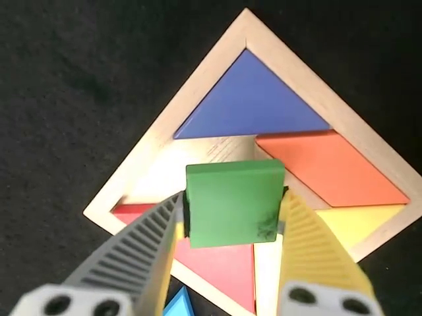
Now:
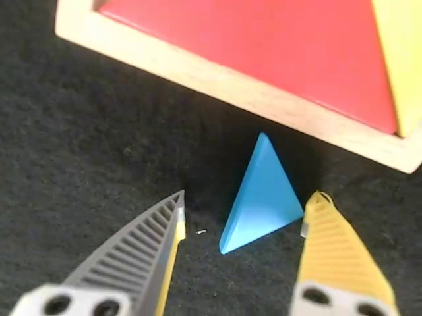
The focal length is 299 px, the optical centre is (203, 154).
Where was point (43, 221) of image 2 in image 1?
[12, 287]
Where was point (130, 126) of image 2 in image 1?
hidden
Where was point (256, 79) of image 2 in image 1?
[187, 265]
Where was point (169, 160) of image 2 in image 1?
hidden
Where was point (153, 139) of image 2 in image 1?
hidden
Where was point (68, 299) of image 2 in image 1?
on the gripper
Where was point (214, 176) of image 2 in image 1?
hidden
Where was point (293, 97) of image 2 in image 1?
[204, 279]
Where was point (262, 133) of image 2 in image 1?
[181, 289]
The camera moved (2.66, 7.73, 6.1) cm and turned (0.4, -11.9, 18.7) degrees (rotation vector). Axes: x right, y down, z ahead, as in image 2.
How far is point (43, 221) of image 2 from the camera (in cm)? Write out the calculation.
In image 1: (12, 287)
Lens distortion: small
Without the rotation = (12, 287) rotated by (-0.4, 11.9, -18.7) degrees = (135, 318)
Parallax in y = 318 - 221 = 97 px
Pixels from centre = 318 - 154 = 164 px
Depth = (focal length * move down - pixels from centre * move ahead) / parallax = (299 * 7.73 - 164 * 6.1) / 97 = (2311.27 - 1000.4) / 97 = 1310.87 / 97 = 13.5 cm
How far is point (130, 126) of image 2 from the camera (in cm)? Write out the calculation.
In image 1: hidden, so can't triangulate
Estimated depth ~ 11.0 cm
